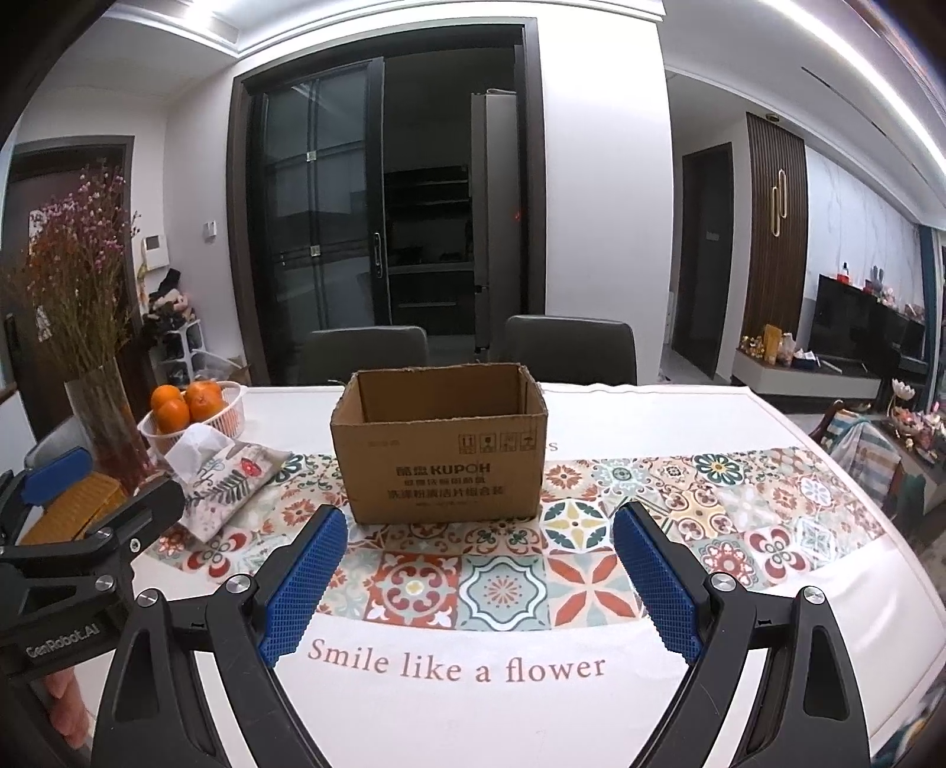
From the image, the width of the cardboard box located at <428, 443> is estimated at 0.227 metres.
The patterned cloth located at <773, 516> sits 0.385 metres from the camera.
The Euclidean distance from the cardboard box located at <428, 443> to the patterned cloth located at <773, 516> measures 0.497 metres.
